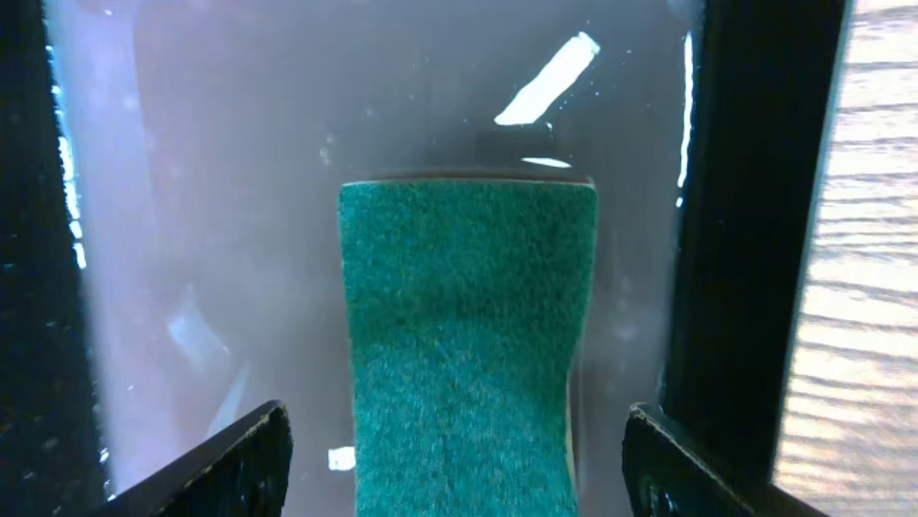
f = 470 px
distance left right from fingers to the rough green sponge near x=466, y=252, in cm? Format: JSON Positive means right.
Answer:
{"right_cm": 0.3}
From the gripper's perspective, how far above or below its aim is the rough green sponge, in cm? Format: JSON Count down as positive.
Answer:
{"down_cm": -2.9}
